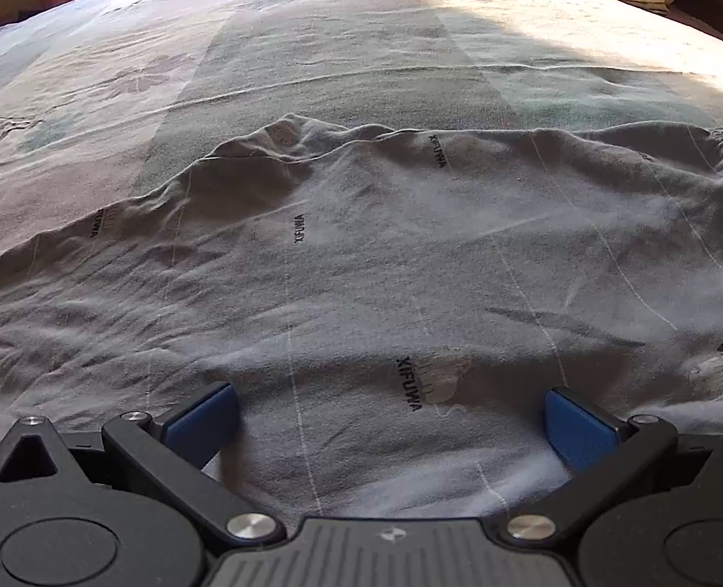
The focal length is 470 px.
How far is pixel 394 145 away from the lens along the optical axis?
238 millimetres

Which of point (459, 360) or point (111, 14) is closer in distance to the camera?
point (459, 360)

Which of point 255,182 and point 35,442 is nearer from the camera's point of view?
point 35,442

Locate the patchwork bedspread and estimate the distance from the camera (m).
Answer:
[345,33], 0.411 m

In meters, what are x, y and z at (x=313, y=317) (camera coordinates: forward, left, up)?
(0.172, 0.018, -0.009)

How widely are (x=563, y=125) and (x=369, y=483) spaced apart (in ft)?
0.808

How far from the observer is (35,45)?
0.638 m

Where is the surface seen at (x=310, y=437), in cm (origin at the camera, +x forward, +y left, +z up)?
(14.1, 1.6, -4.4)

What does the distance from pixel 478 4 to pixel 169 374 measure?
0.533 m

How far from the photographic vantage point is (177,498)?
6.4cm

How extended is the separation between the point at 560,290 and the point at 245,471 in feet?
0.421

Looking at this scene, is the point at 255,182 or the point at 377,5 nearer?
the point at 255,182

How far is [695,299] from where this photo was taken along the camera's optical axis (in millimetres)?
157

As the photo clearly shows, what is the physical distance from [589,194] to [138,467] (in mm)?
212

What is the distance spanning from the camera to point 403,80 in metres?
0.316

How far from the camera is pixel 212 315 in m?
0.177

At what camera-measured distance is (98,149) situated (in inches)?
11.73

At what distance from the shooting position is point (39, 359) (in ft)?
0.545
